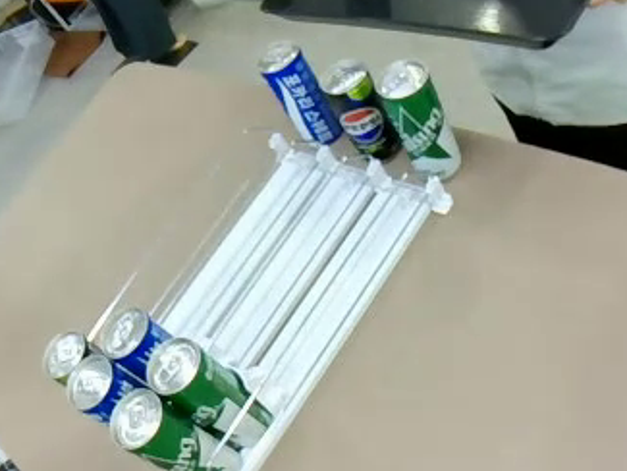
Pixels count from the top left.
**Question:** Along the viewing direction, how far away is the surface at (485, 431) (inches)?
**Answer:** About 22.0 inches.

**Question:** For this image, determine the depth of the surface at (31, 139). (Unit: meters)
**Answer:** About 3.140 meters.

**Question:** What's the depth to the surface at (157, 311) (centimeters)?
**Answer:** About 79.2 centimeters.

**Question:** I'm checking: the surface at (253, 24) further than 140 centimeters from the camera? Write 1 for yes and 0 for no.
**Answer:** 1

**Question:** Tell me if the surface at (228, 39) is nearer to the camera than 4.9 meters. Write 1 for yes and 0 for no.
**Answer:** 1

